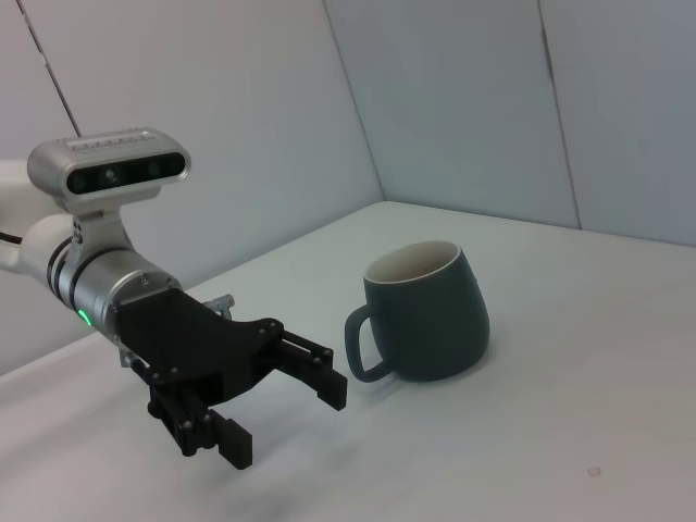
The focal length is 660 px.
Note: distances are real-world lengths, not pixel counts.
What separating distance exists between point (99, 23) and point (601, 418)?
2.330 feet

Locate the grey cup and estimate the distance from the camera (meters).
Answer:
(426, 310), 0.481 meters

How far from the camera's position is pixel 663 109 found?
0.55m

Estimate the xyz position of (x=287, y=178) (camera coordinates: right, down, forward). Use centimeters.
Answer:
(-9.8, -12.1, 95.1)

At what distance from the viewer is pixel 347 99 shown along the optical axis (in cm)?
97.1

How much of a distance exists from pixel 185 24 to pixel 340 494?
651 millimetres

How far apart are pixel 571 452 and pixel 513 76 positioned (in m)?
0.41

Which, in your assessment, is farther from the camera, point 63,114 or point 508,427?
point 63,114

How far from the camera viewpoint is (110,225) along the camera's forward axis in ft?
1.47

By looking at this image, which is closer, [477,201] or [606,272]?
[606,272]

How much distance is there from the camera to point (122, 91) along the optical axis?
0.82 m

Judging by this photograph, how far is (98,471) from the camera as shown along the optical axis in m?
0.53

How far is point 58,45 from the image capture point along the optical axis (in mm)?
779

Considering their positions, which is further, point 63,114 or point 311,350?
point 63,114

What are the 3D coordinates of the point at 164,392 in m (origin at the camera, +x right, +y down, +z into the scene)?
(-0.107, 0.073, 0.372)

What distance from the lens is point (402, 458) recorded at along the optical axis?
43.4cm

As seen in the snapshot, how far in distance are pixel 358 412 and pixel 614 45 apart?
37.1cm

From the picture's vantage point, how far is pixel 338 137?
97.6cm
